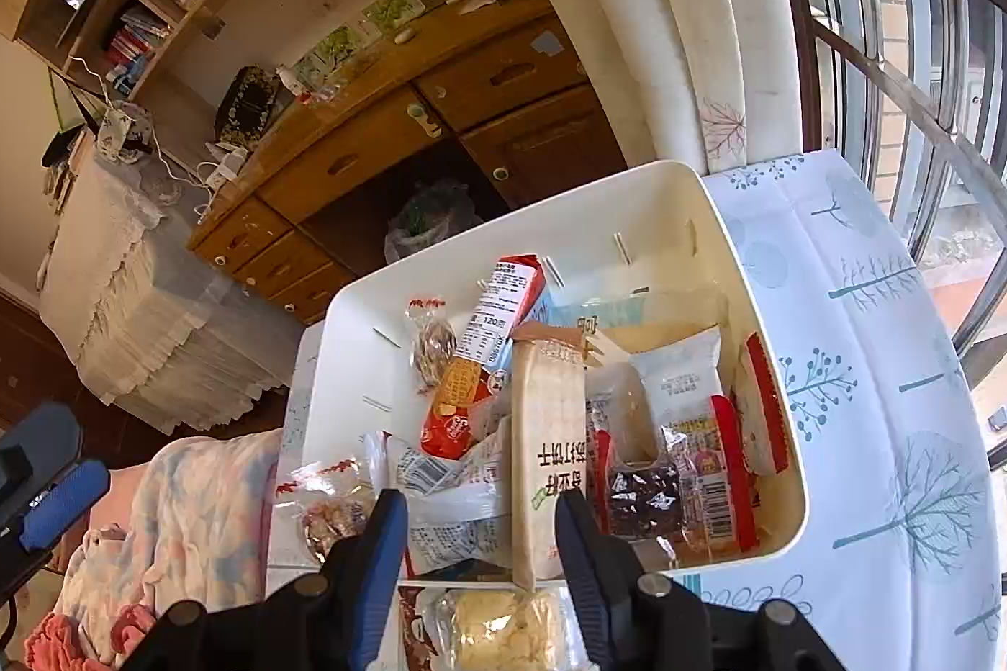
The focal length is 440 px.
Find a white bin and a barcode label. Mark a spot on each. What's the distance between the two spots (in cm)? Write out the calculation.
White bin: pixel (644, 226), depth: about 29.2 cm
Barcode label: pixel (497, 310), depth: about 30.3 cm
Offset across the image: about 12.6 cm
Depth offset = 30.3 - 29.2 = 1.1 cm
Straight-line distance = sqrt(offset across the image^2 + depth offset^2) = sqrt(12.6^2 + 1.1^2) = 12.6 cm
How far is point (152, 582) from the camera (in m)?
0.783
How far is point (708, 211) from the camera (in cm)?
22.2
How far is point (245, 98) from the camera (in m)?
0.957
